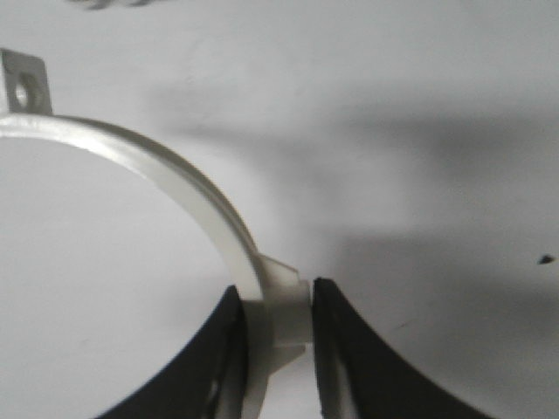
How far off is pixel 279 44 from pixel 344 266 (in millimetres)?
95

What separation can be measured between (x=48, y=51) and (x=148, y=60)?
0.042m

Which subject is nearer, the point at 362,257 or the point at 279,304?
the point at 279,304

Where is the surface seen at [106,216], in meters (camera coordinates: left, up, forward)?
(0.072, -0.007, 0.184)

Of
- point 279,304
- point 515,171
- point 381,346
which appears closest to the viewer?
point 381,346

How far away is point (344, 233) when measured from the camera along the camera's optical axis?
17.9 centimetres

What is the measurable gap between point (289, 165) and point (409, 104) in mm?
53

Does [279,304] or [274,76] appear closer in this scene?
[279,304]

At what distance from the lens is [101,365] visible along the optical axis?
190 mm

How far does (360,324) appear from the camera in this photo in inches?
3.53

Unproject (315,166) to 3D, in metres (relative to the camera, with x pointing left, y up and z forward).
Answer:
(-0.016, 0.014, 0.176)

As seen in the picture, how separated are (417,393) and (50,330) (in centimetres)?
17.5

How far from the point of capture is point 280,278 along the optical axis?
0.108 metres

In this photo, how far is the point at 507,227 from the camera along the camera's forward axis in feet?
0.572

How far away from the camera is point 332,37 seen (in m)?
0.171

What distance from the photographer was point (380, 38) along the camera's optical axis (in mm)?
170

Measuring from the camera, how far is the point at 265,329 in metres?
0.104

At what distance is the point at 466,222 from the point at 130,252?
0.140 m

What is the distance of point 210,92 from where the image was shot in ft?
0.578

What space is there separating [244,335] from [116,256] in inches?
4.61

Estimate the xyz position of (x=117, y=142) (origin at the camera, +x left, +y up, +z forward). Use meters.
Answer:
(0.036, 0.013, 0.098)

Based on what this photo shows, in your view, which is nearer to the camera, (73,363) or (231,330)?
(231,330)

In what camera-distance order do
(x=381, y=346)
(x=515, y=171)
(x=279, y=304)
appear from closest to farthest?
1. (x=381, y=346)
2. (x=279, y=304)
3. (x=515, y=171)
